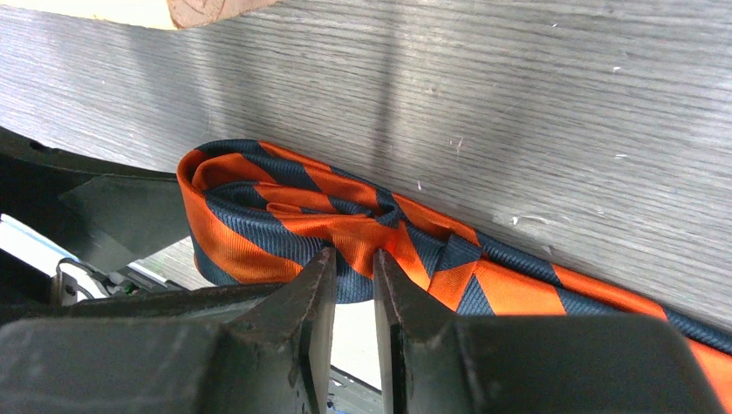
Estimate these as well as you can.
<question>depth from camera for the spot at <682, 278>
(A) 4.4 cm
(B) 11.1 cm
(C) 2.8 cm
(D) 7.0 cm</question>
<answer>(B)</answer>
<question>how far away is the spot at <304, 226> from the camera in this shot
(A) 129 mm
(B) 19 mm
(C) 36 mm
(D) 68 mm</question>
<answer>(A)</answer>
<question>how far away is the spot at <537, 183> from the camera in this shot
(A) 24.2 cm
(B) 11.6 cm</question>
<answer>(B)</answer>
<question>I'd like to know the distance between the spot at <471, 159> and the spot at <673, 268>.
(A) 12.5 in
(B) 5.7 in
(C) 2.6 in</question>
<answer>(C)</answer>
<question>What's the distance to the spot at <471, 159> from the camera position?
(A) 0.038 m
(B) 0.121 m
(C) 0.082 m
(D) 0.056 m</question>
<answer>(B)</answer>
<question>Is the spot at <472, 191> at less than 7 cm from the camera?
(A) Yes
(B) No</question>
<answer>(B)</answer>
